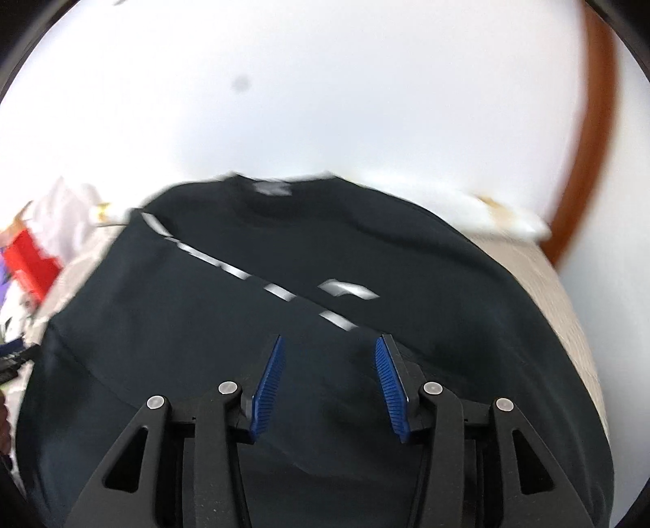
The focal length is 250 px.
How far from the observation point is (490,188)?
31.7cm

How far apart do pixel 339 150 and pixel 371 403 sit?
0.998 feet

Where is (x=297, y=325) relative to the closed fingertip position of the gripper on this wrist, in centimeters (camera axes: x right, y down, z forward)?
(-3.3, 0.7, 11.1)

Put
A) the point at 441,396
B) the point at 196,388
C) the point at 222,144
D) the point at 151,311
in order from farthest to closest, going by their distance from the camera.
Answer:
the point at 222,144 → the point at 151,311 → the point at 196,388 → the point at 441,396

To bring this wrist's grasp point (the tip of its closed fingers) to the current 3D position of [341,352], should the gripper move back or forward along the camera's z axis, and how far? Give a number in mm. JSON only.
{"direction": "forward", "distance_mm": 88}

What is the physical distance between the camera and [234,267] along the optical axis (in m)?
0.286

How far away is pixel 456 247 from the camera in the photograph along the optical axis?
0.283 metres

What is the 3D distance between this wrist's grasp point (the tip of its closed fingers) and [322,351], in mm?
94

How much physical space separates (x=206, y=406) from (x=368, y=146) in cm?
33.7

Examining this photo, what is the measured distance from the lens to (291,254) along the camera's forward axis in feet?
0.982

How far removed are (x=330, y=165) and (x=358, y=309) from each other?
20.6 centimetres

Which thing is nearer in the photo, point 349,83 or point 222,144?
point 349,83

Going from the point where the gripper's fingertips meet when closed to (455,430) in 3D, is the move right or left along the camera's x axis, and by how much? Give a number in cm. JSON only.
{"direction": "right", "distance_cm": 3.6}

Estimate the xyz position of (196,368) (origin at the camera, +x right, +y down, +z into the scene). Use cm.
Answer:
(-12.5, 8.3, 20.4)

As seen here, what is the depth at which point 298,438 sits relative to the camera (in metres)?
0.168

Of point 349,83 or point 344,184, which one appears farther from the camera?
point 344,184

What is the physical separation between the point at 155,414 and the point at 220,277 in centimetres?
23.1

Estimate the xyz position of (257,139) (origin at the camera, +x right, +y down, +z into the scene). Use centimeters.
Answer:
(-10.2, -19.5, 30.6)

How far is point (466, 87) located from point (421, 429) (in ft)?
1.204

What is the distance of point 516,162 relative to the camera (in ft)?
0.907

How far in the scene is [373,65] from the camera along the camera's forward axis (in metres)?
0.224

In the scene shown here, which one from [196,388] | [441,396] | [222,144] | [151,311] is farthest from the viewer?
[222,144]

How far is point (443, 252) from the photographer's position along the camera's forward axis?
0.285 meters

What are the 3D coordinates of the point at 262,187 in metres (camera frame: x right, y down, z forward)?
(-0.097, -0.132, 0.337)

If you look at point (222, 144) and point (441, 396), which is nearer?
point (441, 396)

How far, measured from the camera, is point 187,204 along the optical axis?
0.318 meters

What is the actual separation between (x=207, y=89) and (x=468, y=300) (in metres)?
0.429
